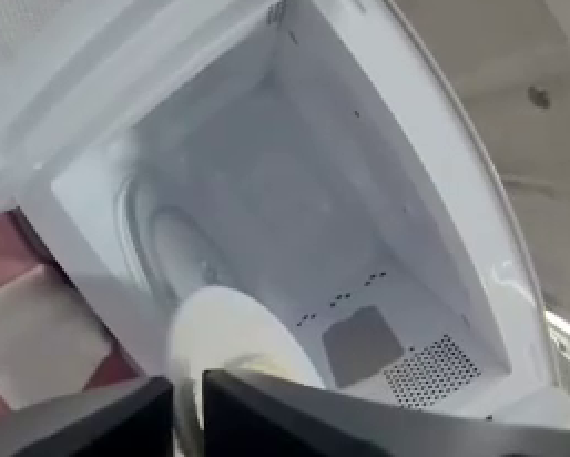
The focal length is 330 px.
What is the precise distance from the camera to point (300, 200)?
437mm

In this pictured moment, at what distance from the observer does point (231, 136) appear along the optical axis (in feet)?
1.32

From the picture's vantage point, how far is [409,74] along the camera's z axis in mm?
166

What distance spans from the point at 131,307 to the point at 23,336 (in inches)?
2.64

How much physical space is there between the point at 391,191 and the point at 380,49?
20.7 centimetres

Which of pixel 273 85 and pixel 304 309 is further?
pixel 304 309

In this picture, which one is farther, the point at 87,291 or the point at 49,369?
the point at 87,291

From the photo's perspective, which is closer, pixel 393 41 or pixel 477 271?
pixel 393 41

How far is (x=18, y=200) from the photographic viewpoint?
158mm

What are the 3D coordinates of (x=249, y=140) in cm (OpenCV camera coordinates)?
(-4.1, -10.8, 40.8)

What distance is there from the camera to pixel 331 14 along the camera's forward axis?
155 mm

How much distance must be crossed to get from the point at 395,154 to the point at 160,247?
7.18 inches

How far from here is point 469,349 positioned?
10.50 inches

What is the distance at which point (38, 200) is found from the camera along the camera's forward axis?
16.2cm

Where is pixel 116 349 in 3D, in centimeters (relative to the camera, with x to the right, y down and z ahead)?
(-11.5, 8.9, 21.0)

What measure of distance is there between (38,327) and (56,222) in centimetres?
6.5

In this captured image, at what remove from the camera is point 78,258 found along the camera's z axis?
0.17m

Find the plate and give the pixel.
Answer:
[240,329]
